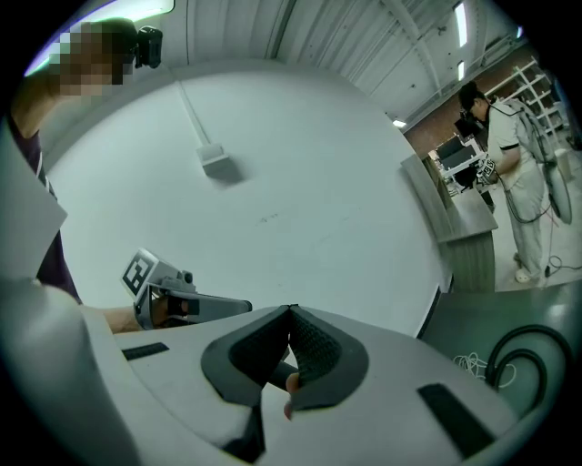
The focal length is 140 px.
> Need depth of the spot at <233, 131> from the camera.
The camera is 17.3 in from the spot at <233, 131>.
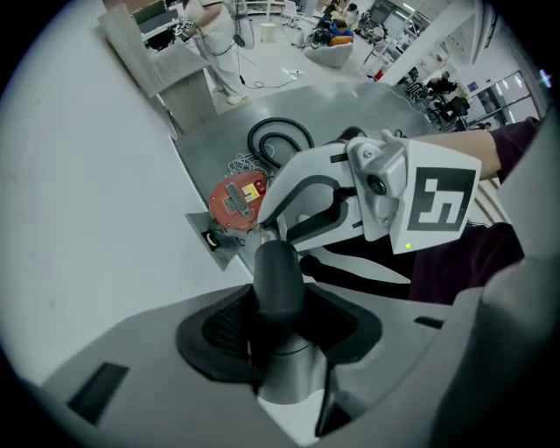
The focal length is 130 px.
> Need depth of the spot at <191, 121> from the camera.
The camera is 33.5 in from the spot at <191, 121>.
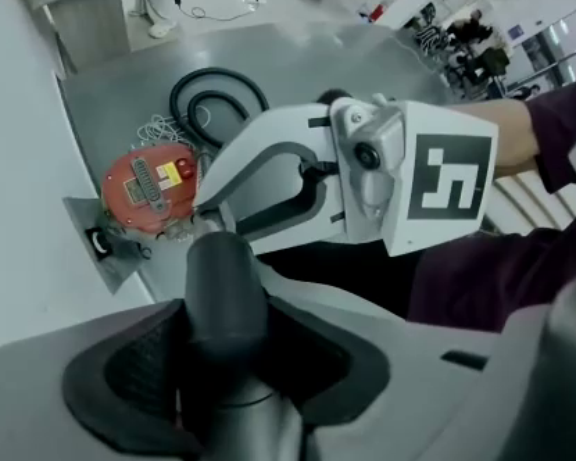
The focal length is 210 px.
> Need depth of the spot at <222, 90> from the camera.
The camera is 35.9 in from the spot at <222, 90>.
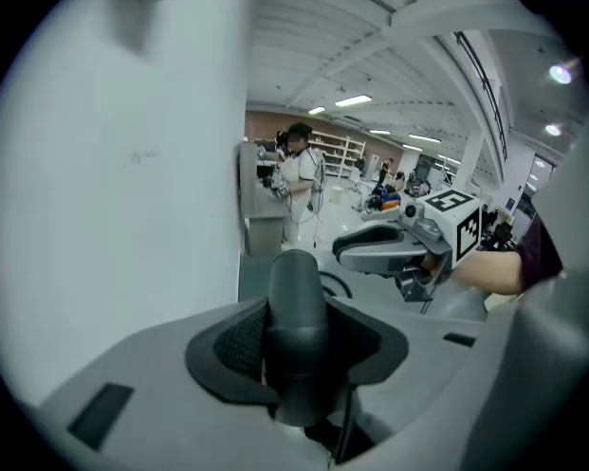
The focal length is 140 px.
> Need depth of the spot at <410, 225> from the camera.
The camera is 6.7 in from the spot at <410, 225>.
